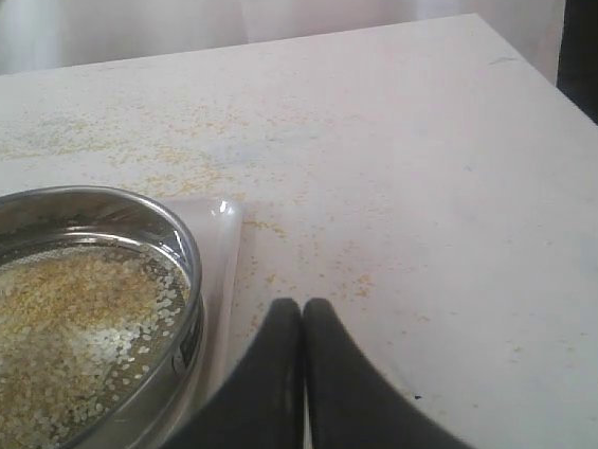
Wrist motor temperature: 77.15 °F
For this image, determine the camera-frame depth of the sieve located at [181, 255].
About 333mm.

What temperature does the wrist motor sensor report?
77.15 °F

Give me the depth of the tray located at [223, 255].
About 367mm.

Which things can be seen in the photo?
A round metal container of golden grains, a pale flat tray or board under it, a white table with scattered grains, and dark gripper fingers.

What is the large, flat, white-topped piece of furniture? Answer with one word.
Table

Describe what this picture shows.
A robot's gripper is over a whitish surface sprinkled with golden grains, with a round metal container holding more of them on the left.

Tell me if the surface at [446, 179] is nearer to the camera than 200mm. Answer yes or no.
No.

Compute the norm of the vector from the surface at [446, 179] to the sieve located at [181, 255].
About 211mm.

